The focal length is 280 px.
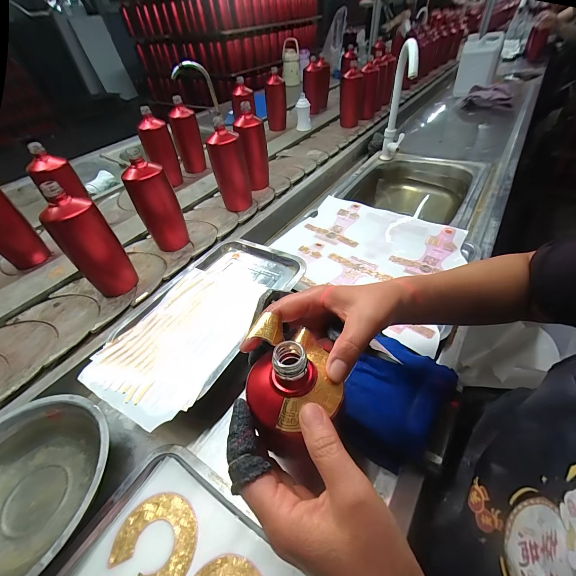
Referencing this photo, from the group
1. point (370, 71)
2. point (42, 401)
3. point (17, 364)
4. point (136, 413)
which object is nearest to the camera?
point (136, 413)

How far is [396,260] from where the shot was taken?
564 millimetres

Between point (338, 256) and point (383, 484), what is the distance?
397 mm

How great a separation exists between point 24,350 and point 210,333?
32.0 centimetres

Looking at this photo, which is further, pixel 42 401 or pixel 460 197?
pixel 460 197

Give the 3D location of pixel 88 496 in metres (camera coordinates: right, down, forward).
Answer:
(-0.200, 0.209, 0.283)

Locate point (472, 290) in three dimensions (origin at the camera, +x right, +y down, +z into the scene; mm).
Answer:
(205, 3, 314)

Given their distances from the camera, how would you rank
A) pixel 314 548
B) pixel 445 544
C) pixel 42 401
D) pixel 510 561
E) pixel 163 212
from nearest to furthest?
pixel 314 548 < pixel 510 561 < pixel 445 544 < pixel 42 401 < pixel 163 212

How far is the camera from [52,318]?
1.702ft

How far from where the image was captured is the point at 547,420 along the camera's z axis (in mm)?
228

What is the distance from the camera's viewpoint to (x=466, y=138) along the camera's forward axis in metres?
1.10

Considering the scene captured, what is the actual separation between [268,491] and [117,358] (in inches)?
12.80

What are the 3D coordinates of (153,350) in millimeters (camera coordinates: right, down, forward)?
(-197, 91, 412)

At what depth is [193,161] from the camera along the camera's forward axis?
0.98m

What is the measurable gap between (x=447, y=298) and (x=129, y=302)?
1.701ft

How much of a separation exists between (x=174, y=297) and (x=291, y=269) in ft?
0.69

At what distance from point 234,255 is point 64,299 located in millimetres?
344

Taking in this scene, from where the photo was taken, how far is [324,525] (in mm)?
161

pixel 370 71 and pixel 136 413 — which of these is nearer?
pixel 136 413

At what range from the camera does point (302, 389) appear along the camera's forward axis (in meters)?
0.21

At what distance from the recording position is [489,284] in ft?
1.04

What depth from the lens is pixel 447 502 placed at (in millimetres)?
316

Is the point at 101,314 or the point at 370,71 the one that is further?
the point at 370,71
